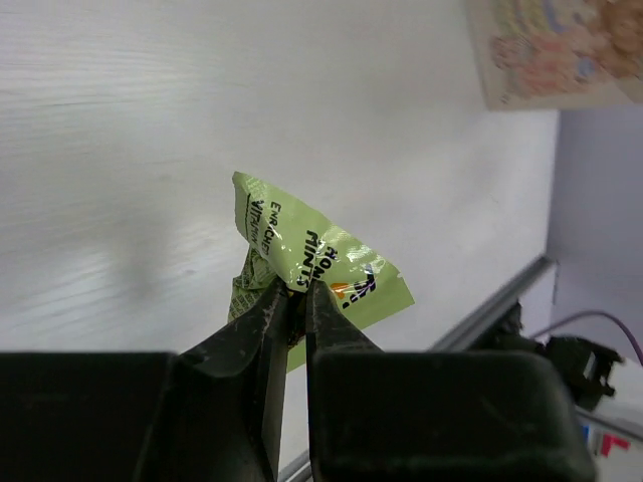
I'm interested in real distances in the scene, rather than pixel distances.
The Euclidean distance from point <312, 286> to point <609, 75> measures 38.3 cm.
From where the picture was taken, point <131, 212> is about 20.1 cm away.
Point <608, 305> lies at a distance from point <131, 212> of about 83.9 cm.
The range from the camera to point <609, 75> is 35.2 cm.
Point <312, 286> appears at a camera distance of 13.3 cm.
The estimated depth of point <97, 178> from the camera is 18.7 cm.
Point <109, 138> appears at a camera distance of 18.8 cm.
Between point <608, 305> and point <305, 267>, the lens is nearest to point <305, 267>.
